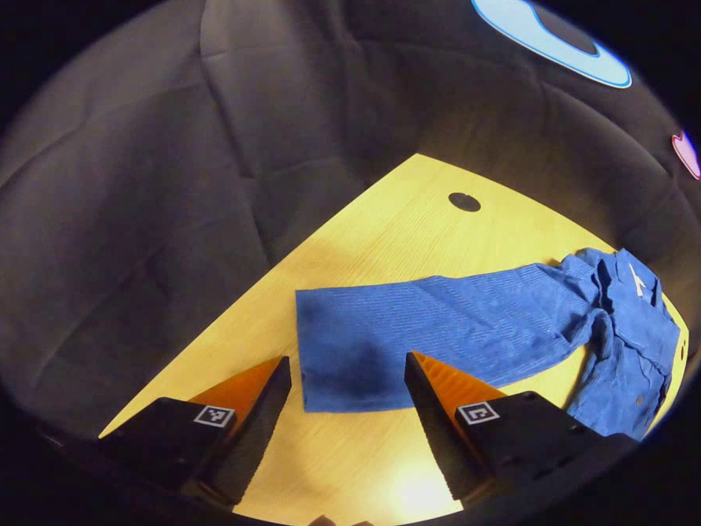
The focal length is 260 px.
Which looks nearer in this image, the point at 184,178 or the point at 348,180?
the point at 184,178

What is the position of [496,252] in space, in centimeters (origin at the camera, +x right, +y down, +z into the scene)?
(20.8, -1.8, 31.7)

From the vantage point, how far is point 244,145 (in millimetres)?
421

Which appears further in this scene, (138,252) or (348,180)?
(348,180)

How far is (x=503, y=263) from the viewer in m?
0.305

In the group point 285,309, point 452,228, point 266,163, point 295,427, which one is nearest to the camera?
point 295,427

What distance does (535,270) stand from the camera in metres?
0.283

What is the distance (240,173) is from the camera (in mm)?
462

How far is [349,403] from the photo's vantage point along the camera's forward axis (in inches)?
7.34

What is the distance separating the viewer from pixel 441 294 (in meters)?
0.260

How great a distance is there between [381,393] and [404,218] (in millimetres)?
262

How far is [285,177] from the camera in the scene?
51.8cm

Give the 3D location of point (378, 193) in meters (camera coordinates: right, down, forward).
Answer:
(0.044, -0.126, 0.387)

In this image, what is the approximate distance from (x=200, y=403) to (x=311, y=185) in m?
0.555

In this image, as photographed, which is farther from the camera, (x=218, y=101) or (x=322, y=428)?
(x=218, y=101)

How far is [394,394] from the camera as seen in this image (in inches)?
7.56

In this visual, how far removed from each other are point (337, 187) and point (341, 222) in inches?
11.76

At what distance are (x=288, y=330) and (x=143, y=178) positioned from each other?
1.323 feet

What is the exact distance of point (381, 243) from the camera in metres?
0.314

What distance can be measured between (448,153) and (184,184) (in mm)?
510

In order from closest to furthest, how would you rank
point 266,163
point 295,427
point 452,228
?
point 295,427, point 452,228, point 266,163

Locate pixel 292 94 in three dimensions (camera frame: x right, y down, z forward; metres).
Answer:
(-0.108, -0.371, 0.375)

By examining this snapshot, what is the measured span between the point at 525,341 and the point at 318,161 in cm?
53.6
